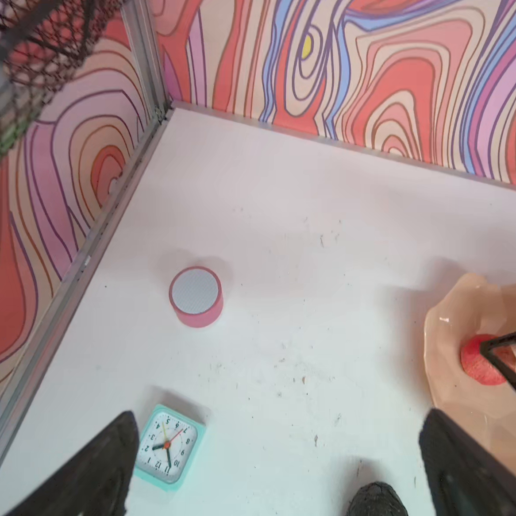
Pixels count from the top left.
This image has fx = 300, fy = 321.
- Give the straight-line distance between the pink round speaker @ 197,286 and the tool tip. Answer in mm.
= 280
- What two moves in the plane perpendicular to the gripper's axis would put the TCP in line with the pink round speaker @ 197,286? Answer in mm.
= 92 to the left, 97 down
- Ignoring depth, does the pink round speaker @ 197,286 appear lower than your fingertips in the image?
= no
